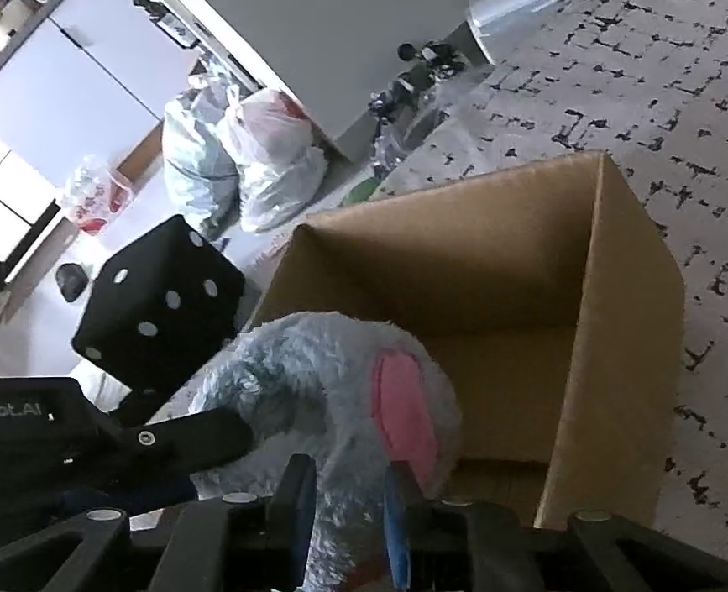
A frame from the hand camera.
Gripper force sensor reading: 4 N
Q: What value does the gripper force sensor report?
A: The gripper force sensor reports a value of 4 N.
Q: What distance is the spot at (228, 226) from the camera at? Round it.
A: ~156 centimetres.
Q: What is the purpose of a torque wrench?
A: A torque wrench is used to tighten a fastener to a specified torque.
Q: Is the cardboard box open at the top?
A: Yes, it is open.
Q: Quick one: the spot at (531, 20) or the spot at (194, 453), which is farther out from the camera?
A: The spot at (531, 20).
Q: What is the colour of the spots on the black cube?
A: The spots on the black cube are white.
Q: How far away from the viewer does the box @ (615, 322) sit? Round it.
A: ~17 centimetres.
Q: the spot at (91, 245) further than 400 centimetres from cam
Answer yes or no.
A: No.
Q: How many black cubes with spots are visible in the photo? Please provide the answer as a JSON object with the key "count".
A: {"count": 1}
